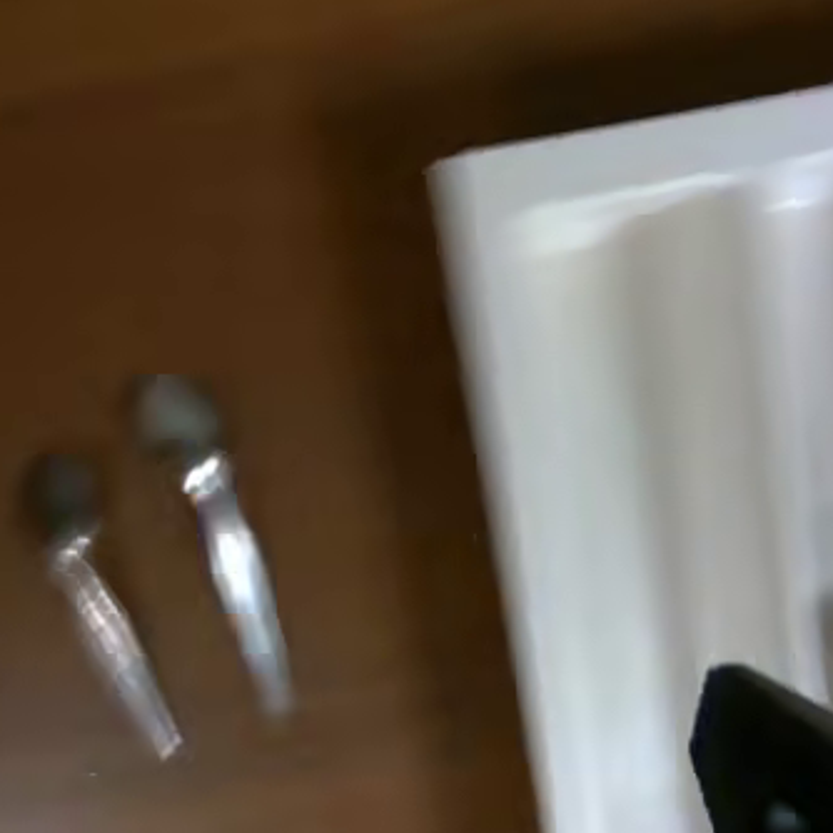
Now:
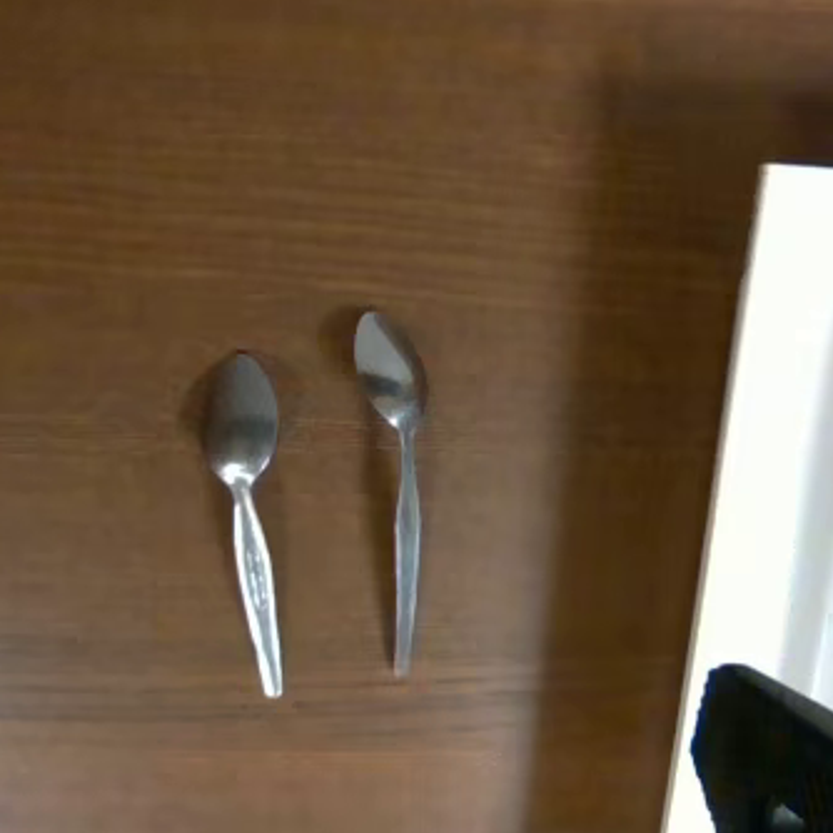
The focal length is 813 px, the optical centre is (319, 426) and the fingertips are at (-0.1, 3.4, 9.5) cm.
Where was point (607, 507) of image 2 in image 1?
[438, 502]
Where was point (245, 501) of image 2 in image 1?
[89, 573]
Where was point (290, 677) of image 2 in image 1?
[183, 726]
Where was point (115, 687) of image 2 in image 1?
[22, 772]
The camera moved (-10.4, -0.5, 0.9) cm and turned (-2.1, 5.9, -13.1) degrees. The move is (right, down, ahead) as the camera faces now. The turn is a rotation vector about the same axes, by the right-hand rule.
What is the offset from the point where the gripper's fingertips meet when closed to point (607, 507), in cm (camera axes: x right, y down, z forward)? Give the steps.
Same point in image 1: (438, 502)
Lens distortion: small
Corrected for the turn = (438, 502) rotated by (2.1, -5.9, 13.1) degrees = (337, 487)
Disparity in x = 337 - 607 = -270 px
Pixels from centre = 337 - 319 = 18 px
Depth = (focal length × move right - pixels from centre × move ahead) / disparity = (813 × (-10.4) - 18 × 0.9) / (-270) = (-8455.2 - 16.2) / (-270) = -8471.4 / (-270) = 31.4 cm
Right of the camera = (x - centre x) × depth / focal length = (607 - 319) × 31.4 / 813 = 11.1 cm
Down from the camera = (y - centre y) × depth / focal length = (507 - 426) × 31.4 / 813 = 3.1 cm
Offset = (right, down, depth) - fingertips = (11.1, 3.1, 31.4) - (-0.1, 3.4, 9.5) = (11.2, -0.3, 21.9) cm
Between the fingers? no
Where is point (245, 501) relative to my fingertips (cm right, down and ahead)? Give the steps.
Same point in image 1: (89, 573)
Lens distortion: small
Corrected for the turn = (89, 573) rotated by (2.1, -5.9, 13.1) degrees = (-28, 480)
Disparity in x = -28 - 245 = -273 px
Pixels from centre = -28 - 319 = -347 px
Depth = (focal length × move right - pixels from centre × move ahead) / disparity = (813 × (-10.4) - (-347) × 0.9) / (-273) = (-8455.2 - (-312.3)) / (-273) = -8142.9 / (-273) = 29.8 cm
Right of the camera = (x - centre x) × depth / focal length = (245 - 319) × 29.8 / 813 = -2.7 cm
Down from the camera = (y - centre y) × depth / focal length = (501 - 426) × 29.8 / 813 = 2.7 cm
Offset = (right, down, depth) - fingertips = (-2.7, 2.7, 29.8) - (-0.1, 3.4, 9.5) = (-2.6, -0.7, 20.3) cm
Between the fingers? no
